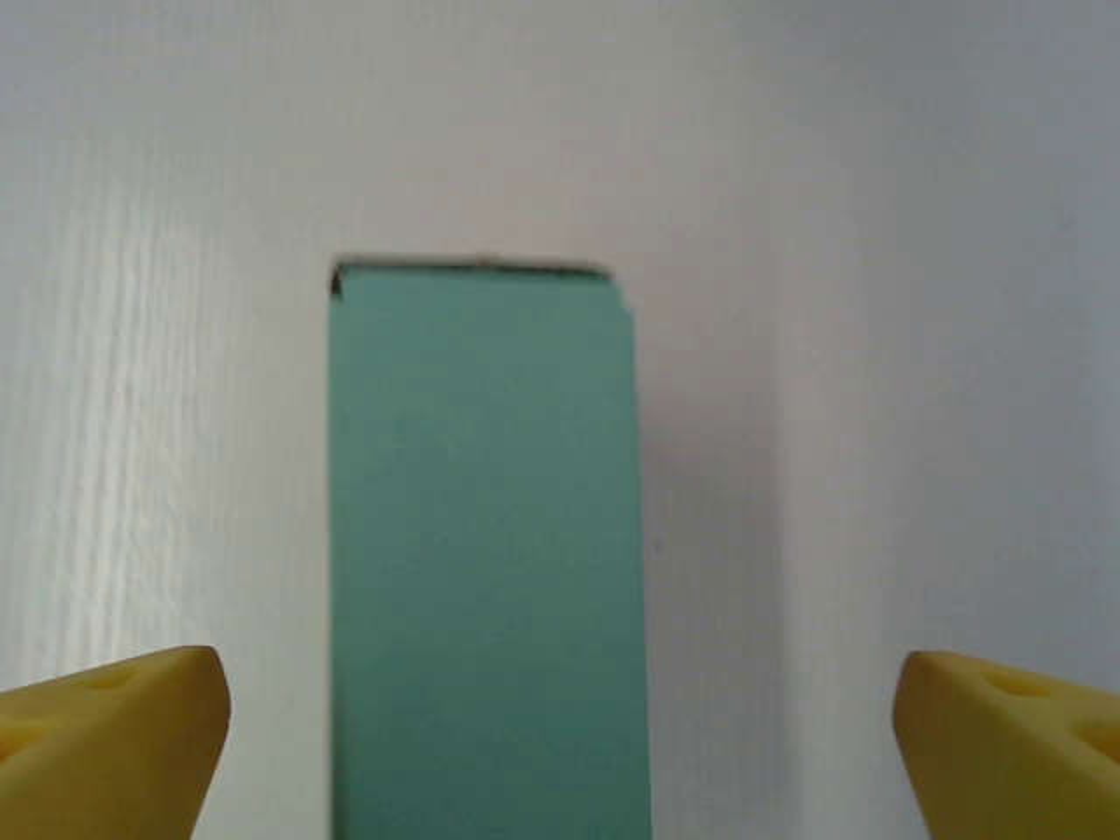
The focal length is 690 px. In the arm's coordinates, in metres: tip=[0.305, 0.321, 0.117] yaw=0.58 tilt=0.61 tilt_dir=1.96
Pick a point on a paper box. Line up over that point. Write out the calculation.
Paper box: at (489, 560)
Spot straight below the gripper: (570, 679)
Offset right in the image: about -0.012 m
Offset up in the image: about 0.016 m
Image right, in the arm's axes = (cos(yaw), sin(yaw)) = (cos(0.58), sin(0.58)) = (0.836, 0.548)
Image up, in the arm's axes = (-sin(yaw), cos(yaw)) = (-0.548, 0.836)
Move = offset right * image right + offset up * image up = -0.012 * (0.836, 0.548) + 0.016 * (-0.548, 0.836) = (-0.019, 0.007) m
New position = tip + move = (0.305, 0.321) + (-0.019, 0.007) = (0.286, 0.328) m
Length of the move = sqrt((-0.019)^2 + 0.007^2) = 0.02025 m
Lined up already (within 0.02 m)? 0.02025 >= 0.02, so no
